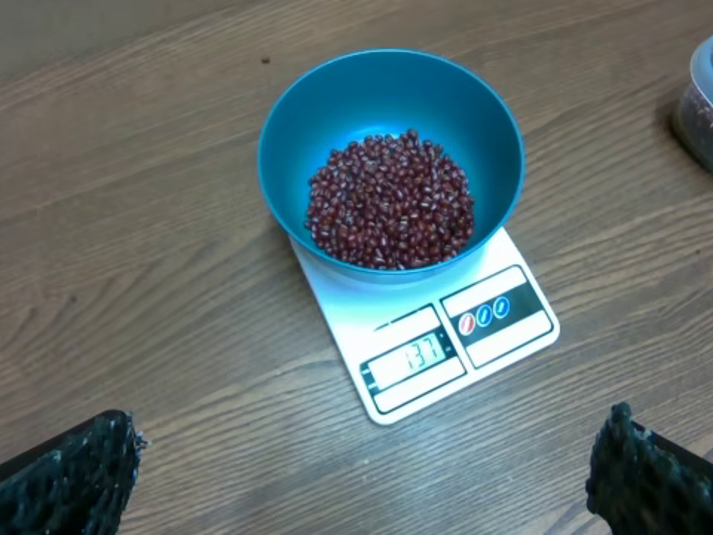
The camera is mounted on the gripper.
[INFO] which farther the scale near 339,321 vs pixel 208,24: pixel 208,24
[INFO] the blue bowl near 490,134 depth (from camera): 33.3 cm
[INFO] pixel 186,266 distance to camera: 39.1 cm
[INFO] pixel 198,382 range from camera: 35.4 cm
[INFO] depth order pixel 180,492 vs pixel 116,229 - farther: pixel 116,229
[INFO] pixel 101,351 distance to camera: 36.6 cm
